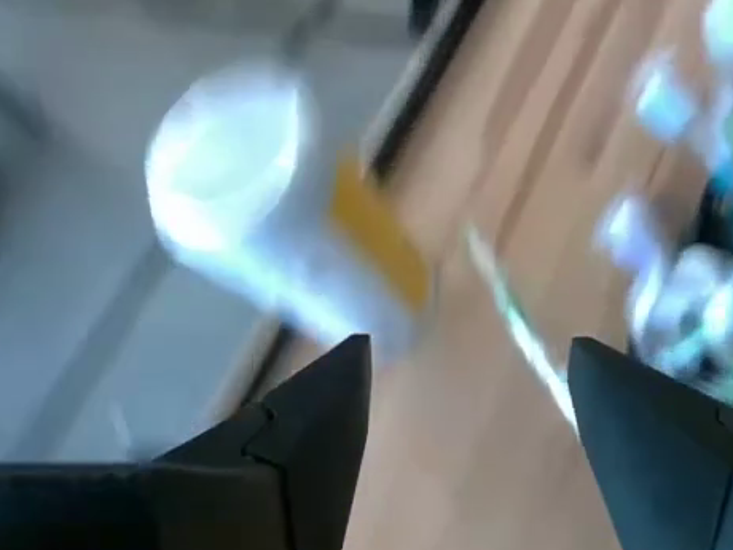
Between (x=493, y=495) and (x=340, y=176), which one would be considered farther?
(x=493, y=495)

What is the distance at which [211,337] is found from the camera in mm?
1737

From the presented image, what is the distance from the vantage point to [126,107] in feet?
8.181

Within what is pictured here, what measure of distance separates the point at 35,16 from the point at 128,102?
1.985 feet

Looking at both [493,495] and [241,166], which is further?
[493,495]

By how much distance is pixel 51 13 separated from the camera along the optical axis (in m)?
2.612

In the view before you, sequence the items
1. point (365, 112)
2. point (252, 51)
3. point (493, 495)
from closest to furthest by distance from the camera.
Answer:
point (493, 495) → point (365, 112) → point (252, 51)

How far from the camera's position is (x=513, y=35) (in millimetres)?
539

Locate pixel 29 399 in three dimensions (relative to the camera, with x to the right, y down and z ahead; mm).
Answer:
(-1226, 457, 2014)

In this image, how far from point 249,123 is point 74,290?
216.9 cm

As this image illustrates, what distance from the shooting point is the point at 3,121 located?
243.6cm

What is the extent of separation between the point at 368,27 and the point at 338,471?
2.266 m

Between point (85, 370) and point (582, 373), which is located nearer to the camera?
point (582, 373)

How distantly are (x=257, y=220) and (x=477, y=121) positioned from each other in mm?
318

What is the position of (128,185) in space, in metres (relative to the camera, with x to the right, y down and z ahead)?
(-1.008, -0.381, 2.318)

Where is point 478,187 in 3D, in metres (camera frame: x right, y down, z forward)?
(0.106, -0.082, 0.479)

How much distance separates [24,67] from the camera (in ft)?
8.324

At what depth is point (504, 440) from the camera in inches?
14.71

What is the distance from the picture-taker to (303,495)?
0.067m

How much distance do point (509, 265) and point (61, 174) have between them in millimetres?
2651

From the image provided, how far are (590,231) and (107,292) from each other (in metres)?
2.033

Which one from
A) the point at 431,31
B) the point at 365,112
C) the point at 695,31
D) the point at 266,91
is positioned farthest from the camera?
the point at 365,112

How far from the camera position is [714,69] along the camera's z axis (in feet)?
1.373
